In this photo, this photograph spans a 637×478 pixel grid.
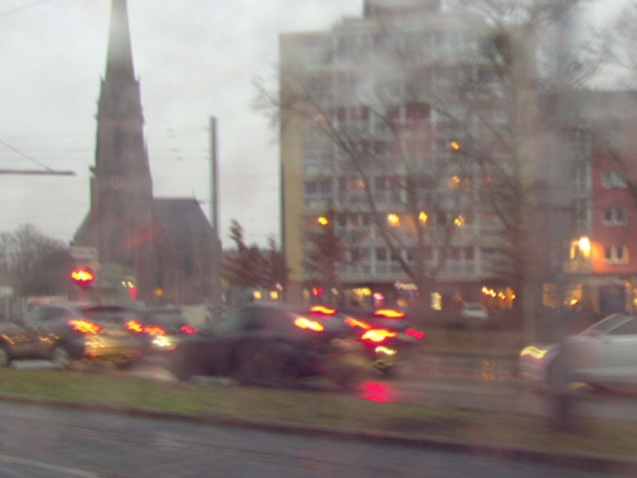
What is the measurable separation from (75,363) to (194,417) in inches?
356

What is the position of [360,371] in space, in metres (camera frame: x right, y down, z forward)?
(0.72, 2.16, 14.30)

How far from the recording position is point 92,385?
15.4 m

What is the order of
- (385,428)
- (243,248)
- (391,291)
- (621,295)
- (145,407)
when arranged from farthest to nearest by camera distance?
(391,291), (621,295), (243,248), (145,407), (385,428)

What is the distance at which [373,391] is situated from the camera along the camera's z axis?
48.6ft

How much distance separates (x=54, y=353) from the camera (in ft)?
63.0

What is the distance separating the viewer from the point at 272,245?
5536 cm

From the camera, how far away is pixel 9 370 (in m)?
18.6

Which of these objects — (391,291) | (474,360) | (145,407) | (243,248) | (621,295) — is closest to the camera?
(145,407)

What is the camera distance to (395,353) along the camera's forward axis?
1761cm

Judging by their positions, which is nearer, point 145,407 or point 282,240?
point 145,407

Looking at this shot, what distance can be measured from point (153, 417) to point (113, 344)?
8.33 metres

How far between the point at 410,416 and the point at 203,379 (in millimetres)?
5647

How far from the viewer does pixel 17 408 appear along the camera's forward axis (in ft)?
43.2

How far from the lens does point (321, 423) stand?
1001cm

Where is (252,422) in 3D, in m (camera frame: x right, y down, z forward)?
(-0.78, 2.11, 10.01)

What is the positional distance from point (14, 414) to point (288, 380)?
420cm

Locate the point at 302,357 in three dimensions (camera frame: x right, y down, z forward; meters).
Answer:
(-0.26, 1.89, 13.94)

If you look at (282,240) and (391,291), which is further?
(391,291)

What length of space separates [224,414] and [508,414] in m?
3.57

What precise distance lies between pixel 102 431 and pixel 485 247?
5838 cm

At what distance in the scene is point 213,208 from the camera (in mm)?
41008

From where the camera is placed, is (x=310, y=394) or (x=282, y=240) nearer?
(x=310, y=394)
